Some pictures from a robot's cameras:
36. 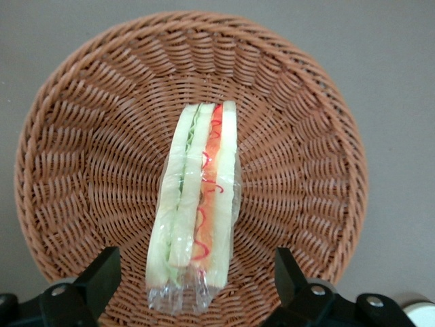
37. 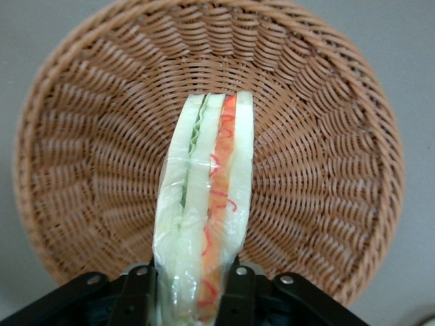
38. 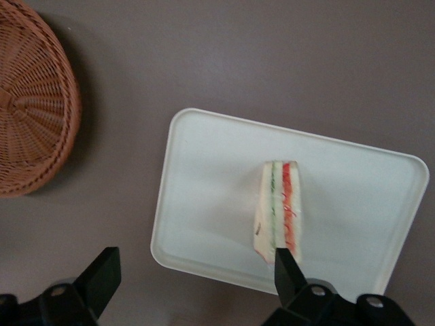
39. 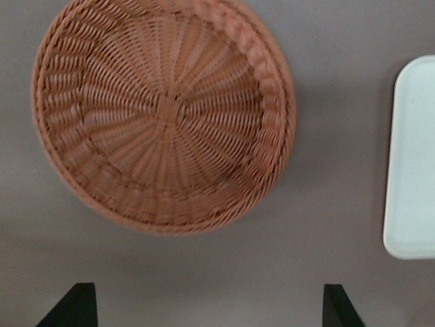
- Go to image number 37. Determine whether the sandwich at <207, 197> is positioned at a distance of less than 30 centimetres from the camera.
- Yes.
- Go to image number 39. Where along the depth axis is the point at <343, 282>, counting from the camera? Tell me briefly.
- Approximately 54.6 centimetres.
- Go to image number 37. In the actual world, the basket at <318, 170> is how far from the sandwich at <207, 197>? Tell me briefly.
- That's roughly 12.8 centimetres.
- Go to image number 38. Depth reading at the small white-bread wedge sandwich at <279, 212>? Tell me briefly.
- I'd estimate 37.9 centimetres.
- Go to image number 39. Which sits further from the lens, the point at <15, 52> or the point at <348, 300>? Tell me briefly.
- The point at <15, 52> is farther.
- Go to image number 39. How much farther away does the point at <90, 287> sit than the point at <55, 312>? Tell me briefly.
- Roughly 2.1 centimetres farther from the camera.
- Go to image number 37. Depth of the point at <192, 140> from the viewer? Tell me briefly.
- Approximately 16.2 centimetres.
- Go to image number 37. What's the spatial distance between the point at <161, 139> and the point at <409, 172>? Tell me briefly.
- Estimated: 23.2 centimetres.
